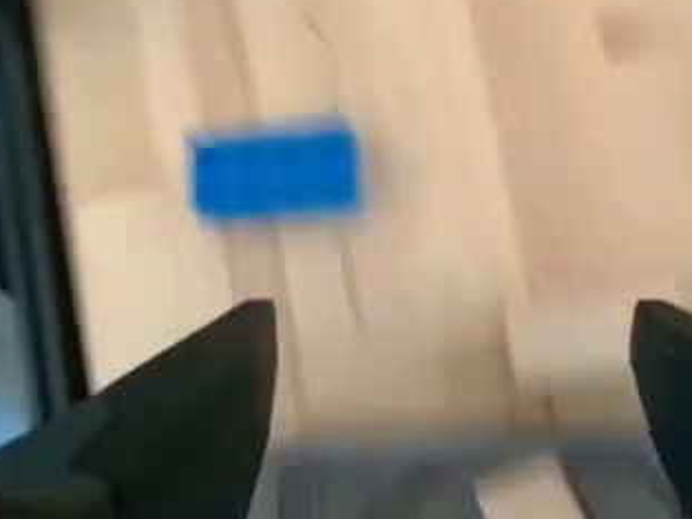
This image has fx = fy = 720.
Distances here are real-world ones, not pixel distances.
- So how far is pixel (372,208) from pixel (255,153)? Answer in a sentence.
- A straight line from pixel (372,208) to pixel (255,153) would be 5.2 cm long.
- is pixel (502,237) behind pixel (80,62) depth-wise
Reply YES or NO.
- NO
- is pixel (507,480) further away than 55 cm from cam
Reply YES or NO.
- NO
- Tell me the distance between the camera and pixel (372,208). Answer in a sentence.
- Pixel (372,208) sits 29.0 cm from the camera.
